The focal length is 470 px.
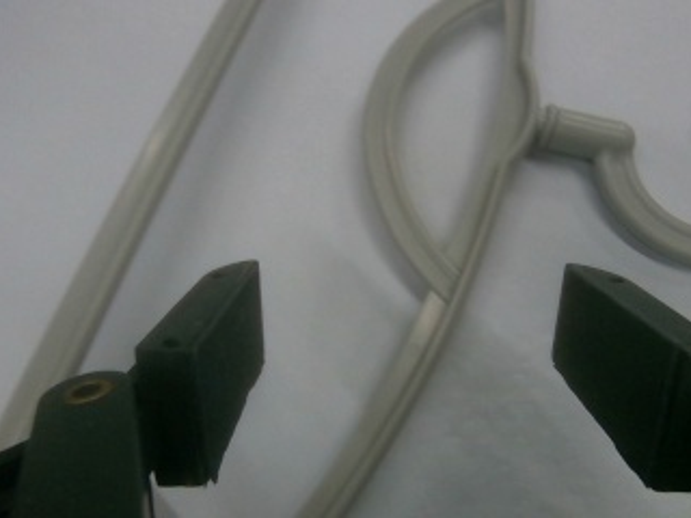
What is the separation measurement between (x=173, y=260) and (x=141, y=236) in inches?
0.54

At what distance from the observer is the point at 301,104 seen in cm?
15.9

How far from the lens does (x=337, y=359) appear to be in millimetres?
127

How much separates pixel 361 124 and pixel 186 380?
0.112 metres

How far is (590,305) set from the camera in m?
0.083

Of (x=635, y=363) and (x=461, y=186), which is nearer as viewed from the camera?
(x=635, y=363)

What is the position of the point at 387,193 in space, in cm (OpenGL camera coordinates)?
(1.3, 2.0, -14.0)

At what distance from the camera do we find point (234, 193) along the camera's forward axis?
0.149 meters

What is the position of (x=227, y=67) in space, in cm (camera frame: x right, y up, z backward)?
(-4.2, 6.8, -16.8)

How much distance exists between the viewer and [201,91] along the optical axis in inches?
6.49

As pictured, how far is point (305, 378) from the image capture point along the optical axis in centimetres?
12.6

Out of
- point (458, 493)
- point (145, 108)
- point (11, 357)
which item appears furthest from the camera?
point (145, 108)

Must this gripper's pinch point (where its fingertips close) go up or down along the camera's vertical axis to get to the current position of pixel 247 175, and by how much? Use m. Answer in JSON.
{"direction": "up", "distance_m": 0.033}

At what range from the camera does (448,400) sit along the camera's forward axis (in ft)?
0.396

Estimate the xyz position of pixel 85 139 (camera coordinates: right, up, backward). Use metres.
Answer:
(-0.088, 0.041, -0.162)

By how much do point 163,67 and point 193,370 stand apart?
0.143 meters

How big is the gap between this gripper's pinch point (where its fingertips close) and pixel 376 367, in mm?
27

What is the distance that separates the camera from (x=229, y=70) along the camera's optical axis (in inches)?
6.61

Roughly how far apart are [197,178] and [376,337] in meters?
0.077

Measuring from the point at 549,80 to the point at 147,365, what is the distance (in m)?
0.151

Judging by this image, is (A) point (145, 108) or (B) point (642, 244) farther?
(A) point (145, 108)

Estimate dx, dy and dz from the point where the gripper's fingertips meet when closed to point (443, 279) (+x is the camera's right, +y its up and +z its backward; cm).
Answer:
(1.3, 0.1, -1.7)

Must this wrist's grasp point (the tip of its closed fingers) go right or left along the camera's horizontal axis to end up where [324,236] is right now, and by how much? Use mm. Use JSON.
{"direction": "left", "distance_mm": 20}

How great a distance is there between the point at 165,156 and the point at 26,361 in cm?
7.3

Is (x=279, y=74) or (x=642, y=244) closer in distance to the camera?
(x=642, y=244)

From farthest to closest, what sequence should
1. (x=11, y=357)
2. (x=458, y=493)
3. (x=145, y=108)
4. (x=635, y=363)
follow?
(x=145, y=108)
(x=11, y=357)
(x=458, y=493)
(x=635, y=363)

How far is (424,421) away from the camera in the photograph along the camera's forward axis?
11.9 centimetres
